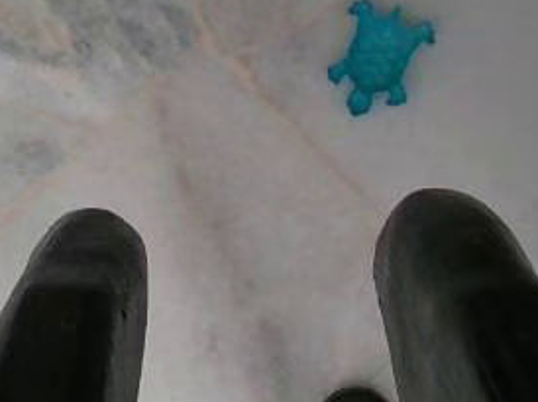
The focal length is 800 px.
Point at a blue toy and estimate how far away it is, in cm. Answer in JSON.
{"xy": [377, 55], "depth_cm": 65.2}
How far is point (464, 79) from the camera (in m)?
0.646
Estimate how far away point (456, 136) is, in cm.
64.4
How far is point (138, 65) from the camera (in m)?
0.679
